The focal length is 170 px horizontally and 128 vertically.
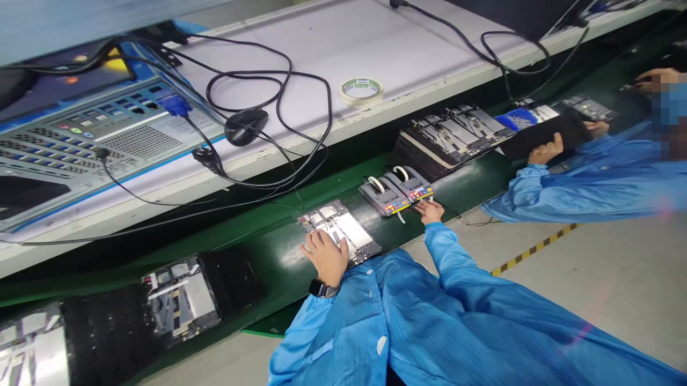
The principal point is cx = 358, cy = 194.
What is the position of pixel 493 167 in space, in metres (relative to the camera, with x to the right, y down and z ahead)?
(0.636, -0.166, 0.792)

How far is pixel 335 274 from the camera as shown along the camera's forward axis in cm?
40.2

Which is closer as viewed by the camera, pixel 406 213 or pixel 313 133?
pixel 313 133

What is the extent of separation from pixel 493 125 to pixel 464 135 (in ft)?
0.504

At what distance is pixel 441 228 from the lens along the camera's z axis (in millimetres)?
503

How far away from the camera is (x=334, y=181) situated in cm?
79.7

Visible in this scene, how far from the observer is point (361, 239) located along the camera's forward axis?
0.488 m

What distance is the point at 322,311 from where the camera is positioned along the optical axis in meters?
0.355

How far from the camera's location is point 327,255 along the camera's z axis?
428 mm

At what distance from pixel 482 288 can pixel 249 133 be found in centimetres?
59.3

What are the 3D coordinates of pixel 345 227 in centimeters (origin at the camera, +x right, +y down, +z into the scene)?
(-4.0, 13.3, 50.4)

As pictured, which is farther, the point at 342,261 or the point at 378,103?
the point at 342,261

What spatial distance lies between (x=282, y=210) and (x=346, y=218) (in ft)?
1.226

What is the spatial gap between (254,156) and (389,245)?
600 mm

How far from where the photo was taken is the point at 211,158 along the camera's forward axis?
0.994ft

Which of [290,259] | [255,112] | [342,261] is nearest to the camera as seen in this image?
[255,112]

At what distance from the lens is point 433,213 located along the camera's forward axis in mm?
558

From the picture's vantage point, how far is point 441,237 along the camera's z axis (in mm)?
477

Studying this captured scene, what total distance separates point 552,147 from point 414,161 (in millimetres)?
543

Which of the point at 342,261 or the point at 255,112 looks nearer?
the point at 255,112

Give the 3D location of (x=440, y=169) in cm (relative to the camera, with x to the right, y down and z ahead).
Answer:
(28.3, -11.6, 58.2)

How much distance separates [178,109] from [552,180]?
1.152 metres

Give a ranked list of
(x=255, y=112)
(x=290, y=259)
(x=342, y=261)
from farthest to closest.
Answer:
(x=290, y=259)
(x=342, y=261)
(x=255, y=112)
